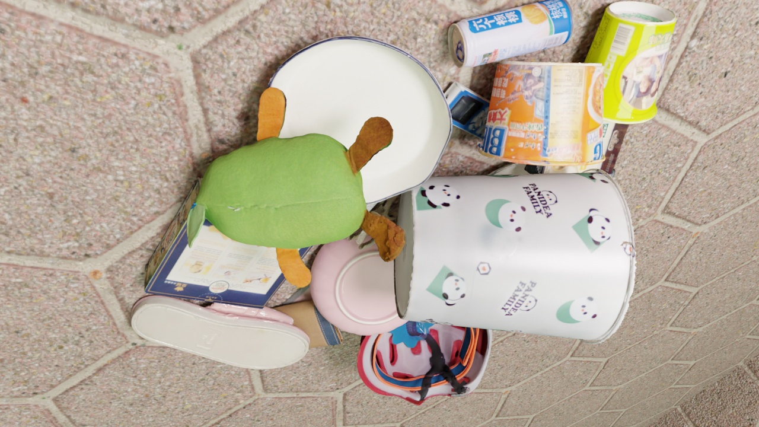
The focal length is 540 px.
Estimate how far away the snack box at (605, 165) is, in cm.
77.4
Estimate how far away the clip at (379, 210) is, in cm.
78.3
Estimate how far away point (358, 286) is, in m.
0.81
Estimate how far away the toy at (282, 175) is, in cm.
59.1
